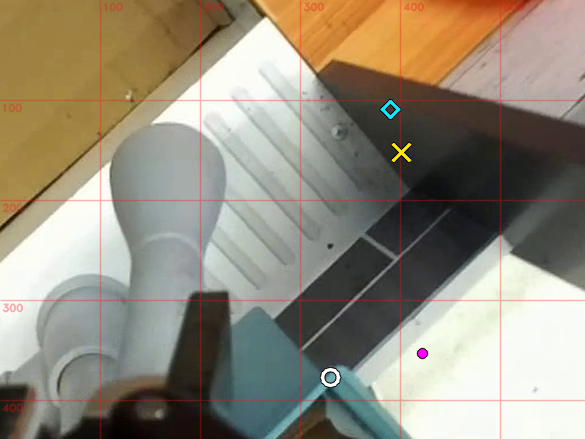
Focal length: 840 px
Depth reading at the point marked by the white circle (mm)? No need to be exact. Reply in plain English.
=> Maybe 256 mm.
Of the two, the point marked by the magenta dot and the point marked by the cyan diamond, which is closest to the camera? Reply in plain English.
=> Going with the point marked by the cyan diamond.
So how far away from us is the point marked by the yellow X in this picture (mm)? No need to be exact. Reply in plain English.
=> The camera is 374 mm from the point marked by the yellow X.
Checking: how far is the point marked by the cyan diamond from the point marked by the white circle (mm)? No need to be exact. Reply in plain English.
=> Close to 115 mm.
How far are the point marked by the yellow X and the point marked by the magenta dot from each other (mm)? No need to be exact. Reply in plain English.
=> Roughly 96 mm.
